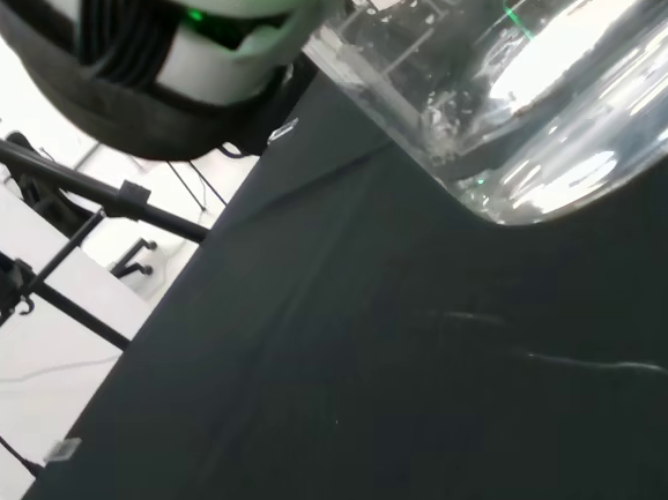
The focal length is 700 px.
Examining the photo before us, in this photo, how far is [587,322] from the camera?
0.273m

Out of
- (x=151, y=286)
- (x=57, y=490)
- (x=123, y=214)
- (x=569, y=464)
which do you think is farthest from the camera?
(x=151, y=286)

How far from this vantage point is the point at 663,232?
27.9cm

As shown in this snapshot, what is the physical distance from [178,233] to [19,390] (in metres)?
1.601

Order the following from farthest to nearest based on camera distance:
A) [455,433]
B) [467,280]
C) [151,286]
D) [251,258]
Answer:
[151,286] > [251,258] > [467,280] > [455,433]

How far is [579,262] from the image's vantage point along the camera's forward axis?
0.300 meters

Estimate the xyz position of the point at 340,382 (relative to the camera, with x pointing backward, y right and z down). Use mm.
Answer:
(-361, 3, 68)

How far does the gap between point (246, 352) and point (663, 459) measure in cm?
29.3

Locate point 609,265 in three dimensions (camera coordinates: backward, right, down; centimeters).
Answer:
(-28.7, 11.2, 0.6)

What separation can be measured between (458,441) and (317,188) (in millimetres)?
349

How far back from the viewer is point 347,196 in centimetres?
53.5

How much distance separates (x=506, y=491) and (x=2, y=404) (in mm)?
2129

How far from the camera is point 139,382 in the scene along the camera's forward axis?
0.553 metres

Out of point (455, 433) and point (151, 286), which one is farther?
point (151, 286)

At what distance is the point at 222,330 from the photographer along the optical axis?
20.21 inches

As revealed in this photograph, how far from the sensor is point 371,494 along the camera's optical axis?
287 millimetres

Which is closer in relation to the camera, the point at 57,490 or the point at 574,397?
the point at 574,397

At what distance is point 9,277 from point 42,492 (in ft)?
1.098

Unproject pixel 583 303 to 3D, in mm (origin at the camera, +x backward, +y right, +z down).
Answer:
(-282, 99, 21)

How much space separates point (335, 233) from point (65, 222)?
3.141 meters

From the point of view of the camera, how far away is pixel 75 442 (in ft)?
1.804

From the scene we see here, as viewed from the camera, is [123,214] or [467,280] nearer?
[467,280]

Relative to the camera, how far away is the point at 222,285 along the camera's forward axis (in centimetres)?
58.3
